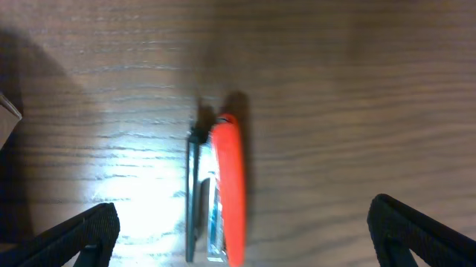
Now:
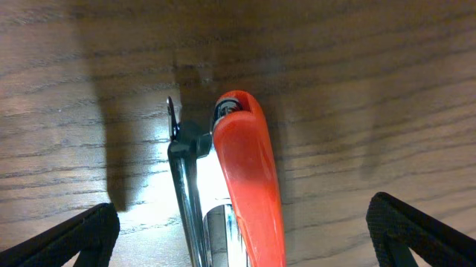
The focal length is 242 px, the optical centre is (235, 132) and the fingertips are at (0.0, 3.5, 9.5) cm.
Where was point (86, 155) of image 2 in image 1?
[135, 141]
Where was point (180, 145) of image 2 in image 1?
[193, 136]
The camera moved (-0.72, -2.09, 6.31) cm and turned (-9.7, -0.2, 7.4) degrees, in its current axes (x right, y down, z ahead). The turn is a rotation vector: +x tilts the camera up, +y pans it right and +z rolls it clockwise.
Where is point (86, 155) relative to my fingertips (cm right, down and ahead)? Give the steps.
Match in image 1: (135, 141)
Lens distortion: small
With the camera's turn undone = (135, 141) rotated by (9.7, 0.2, -7.4) degrees = (135, 113)
Shift in x = 135 − 86 = 49 px
Pixels from centre = 135 − 235 = -100 px
Depth = (focal length × move right − pixels from centre × move ahead) ÷ shift = (242 × (-0.72) − (-100) × 6.31) ÷ 49 = (-174.24 − (-631)) ÷ 49 = 456.76 ÷ 49 = 9.3 cm
Right of the camera = (x − centre x) × depth ÷ focal length = (86 − 235) × 9.3 ÷ 242 = -5.7 cm
Down from the camera = (y − centre y) × depth ÷ focal length = (155 − 132) × 9.3 ÷ 242 = 0.9 cm
Offset = (right, down, depth) − fingertips = (-5.7, 0.9, 9.3) − (0.0, 3.5, 9.5) = (-5.7, -2.6, -0.2) cm
Between the fingers? no
